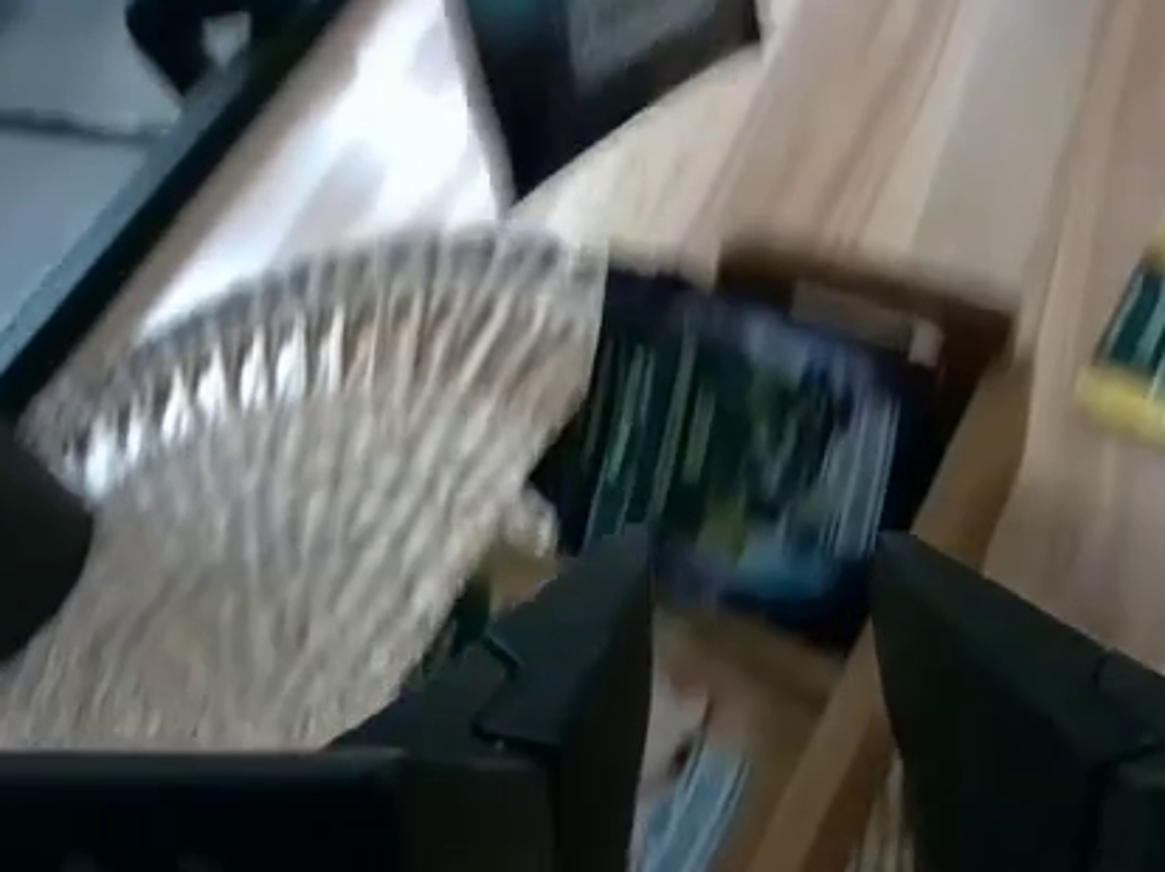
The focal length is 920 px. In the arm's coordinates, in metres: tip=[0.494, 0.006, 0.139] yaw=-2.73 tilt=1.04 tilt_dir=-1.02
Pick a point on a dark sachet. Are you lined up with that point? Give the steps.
Dark sachet: pixel (749, 440)
Going straight down, the gripper lands at: (849, 767)
Error right in the image ≈ -0.012 m
Error up in the image ≈ 0.062 m
Image right, in the arm's axes = (cos(yaw), sin(yaw)) = (cos(-2.73), sin(-2.73)) = (-0.916, -0.400)
Image up, in the arm's axes = (-sin(yaw), cos(yaw)) = (0.400, -0.916)
Move = error right * image right + error up * image up = -0.012 * (-0.916, -0.400) + 0.062 * (0.400, -0.916) = (0.036, -0.052) m
Target = tip + move = (0.494, 0.006) + (0.036, -0.052) = (0.530, -0.046) m
Length of the move = sqrt(0.036^2 + (-0.052)^2) = 0.063 m
Lined up (within 0.02 m)? 0.063 >= 0.02, so no
